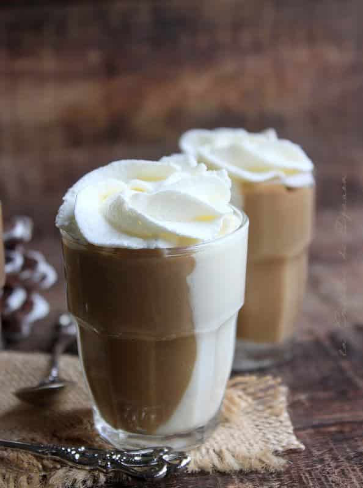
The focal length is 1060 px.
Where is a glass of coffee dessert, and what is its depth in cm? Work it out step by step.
Location: (154, 296)
Opposite edges: (149, 162), (159, 443)
Size in pixels = sqrt((159 - 149)^2 + (443 - 162)^2) = 281 px
Real size ≈ 11.3 cm
Depth = focal length * real size / size in pixels = 1060 * 11.3 / 281 = 42.6 cm
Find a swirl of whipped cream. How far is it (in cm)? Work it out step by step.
Location: (149, 204)
Opposite edges: (59, 209), (230, 198)
Size in pixels = sqrt((230 - 59)^2 + (209 - 198)^2) = 171 px
Real size ≈ 6.7 cm
Depth = focal length * real size / size in pixels = 1060 * 6.7 / 171 = 41.5 cm
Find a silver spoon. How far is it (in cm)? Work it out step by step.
Location: (53, 376)
Opposite edges: (36, 404), (73, 318)
Size in pixels = sqrt((73 - 36)^2 + (404 - 318)^2) = 94 px
Real size ≈ 4.4 cm
Depth = focal length * real size / size in pixels = 1060 * 4.4 / 94 = 49.6 cm
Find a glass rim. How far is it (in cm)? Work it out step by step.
Location: (164, 250)
Opposite edges: (63, 237), (246, 226)
Size in pixels = sqrt((246 - 63)^2 + (237 - 226)^2) = 183 px
Real size ≈ 7.1 cm
Depth = focal length * real size / size in pixels = 1060 * 7.1 / 183 = 41.1 cm
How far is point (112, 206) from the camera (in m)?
0.418
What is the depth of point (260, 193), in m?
0.507
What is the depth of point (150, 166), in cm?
43.8
